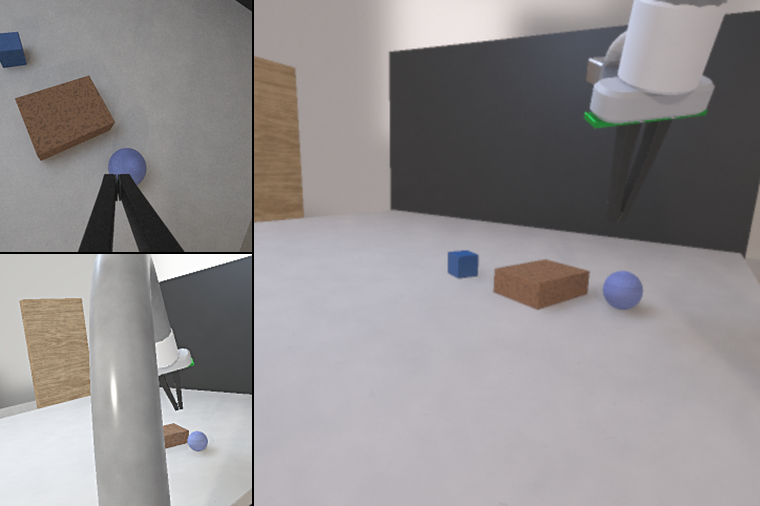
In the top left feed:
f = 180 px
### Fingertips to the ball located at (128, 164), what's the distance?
8.7 cm away.

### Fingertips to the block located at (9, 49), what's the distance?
25.5 cm away.

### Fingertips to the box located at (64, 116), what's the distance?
13.7 cm away.

